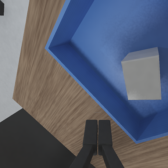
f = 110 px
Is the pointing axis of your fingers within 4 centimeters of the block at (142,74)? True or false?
false

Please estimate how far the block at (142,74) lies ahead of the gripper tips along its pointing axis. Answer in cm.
Something like 3.2 centimeters.

